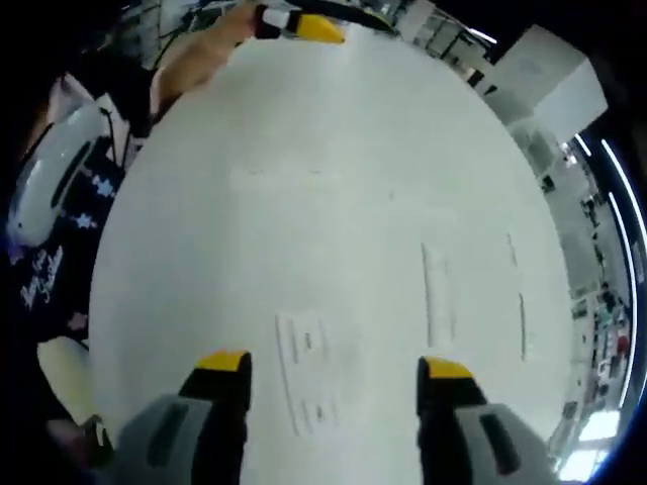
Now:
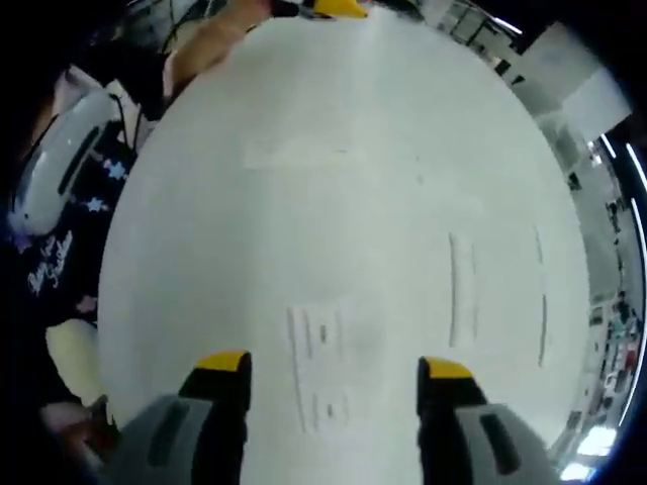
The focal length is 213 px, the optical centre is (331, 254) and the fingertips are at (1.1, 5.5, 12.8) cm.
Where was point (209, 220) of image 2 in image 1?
[195, 239]
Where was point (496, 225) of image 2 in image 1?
[468, 234]
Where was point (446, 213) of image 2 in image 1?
[418, 226]
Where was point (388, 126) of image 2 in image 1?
[362, 146]
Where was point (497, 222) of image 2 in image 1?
[469, 231]
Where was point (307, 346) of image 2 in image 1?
[294, 352]
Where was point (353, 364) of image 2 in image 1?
[337, 368]
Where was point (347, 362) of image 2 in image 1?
[332, 366]
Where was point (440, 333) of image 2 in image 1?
[418, 337]
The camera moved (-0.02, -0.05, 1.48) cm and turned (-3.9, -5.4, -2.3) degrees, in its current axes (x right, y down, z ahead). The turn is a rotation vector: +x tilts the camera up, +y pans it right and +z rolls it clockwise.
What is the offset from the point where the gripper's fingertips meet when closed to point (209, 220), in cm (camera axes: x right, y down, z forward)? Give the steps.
Match in image 1: (195, 239)
Lens distortion: too large to triangulate
Depth: about 13.8 cm
Right of the camera: about -9.0 cm
Down from the camera: about -2.5 cm
From the fingertips = (right, down, depth) - fingertips = (-9.0, -2.5, 13.8) - (1.1, 5.5, 12.8) = (-10.1, -8.0, 1.0) cm
Between the fingers? no
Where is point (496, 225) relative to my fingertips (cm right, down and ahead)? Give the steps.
Match in image 1: (468, 234)
Lens distortion: too large to triangulate
Depth: about 19.9 cm
Right of the camera: about 20.1 cm
Down from the camera: about -3.5 cm
From the fingertips = (right, down, depth) - fingertips = (20.1, -3.5, 19.9) - (1.1, 5.5, 12.8) = (19.0, -9.0, 7.1) cm
Between the fingers? no
